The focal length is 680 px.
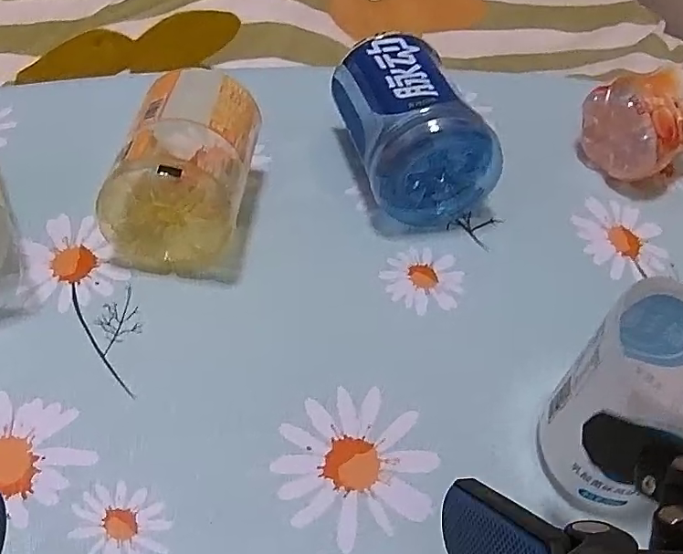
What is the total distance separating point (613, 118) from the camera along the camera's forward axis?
1.195ft

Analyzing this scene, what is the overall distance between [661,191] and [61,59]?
25.25 inches

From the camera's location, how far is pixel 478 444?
26.3cm

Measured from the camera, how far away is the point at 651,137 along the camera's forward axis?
348 millimetres

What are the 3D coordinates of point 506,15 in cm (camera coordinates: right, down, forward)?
(23.4, -35.5, 86.7)

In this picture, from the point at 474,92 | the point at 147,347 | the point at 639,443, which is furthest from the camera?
the point at 474,92

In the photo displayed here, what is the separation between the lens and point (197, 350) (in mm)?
273

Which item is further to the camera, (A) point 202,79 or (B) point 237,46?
(B) point 237,46

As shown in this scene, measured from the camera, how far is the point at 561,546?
10.2cm

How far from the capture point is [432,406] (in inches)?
10.66

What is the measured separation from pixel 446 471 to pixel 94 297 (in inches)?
6.48

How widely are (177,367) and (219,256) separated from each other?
0.061m

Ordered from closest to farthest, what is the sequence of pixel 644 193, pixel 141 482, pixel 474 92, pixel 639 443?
pixel 639 443, pixel 141 482, pixel 644 193, pixel 474 92

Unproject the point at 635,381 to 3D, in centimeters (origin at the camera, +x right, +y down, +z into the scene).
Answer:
(9.4, 3.1, 20.1)

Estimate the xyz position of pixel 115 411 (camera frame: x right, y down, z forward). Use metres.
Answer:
(-0.087, 0.052, 0.249)

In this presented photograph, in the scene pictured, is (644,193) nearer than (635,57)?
Yes

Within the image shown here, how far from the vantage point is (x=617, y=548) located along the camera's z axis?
93mm

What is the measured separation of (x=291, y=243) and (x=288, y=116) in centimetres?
9.7

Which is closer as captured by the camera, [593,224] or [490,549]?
[490,549]

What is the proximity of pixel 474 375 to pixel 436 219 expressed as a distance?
0.084 m

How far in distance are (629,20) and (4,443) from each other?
3.126 ft

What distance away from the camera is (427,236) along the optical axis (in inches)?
13.07

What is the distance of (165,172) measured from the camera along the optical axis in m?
0.255
